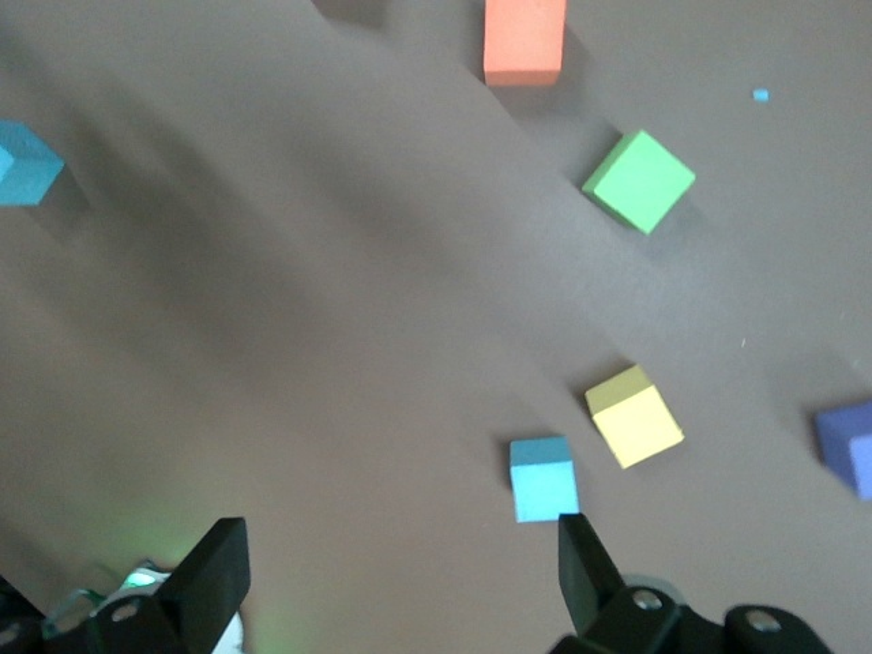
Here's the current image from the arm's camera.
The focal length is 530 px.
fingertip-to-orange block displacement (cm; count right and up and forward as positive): [8.0, 26.9, 28.6]
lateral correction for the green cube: right
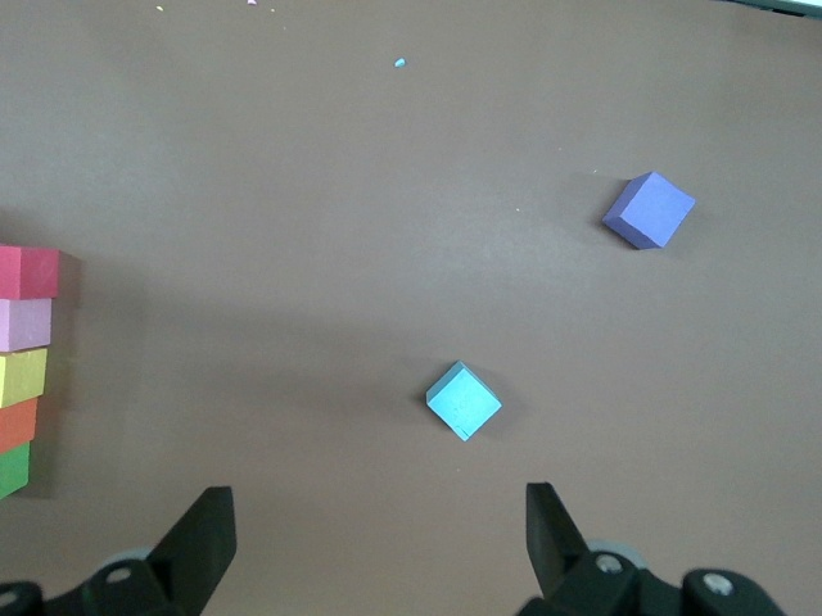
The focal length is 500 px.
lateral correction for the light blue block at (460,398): right
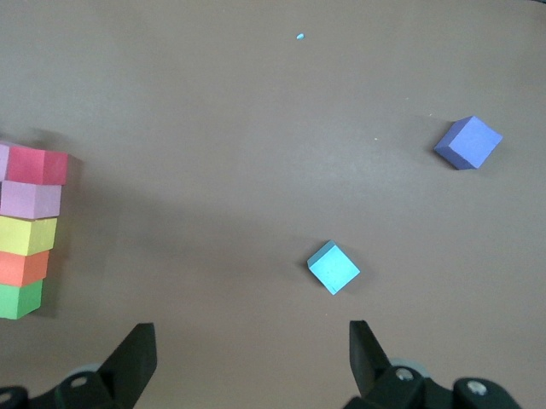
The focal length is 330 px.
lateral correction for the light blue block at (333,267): right
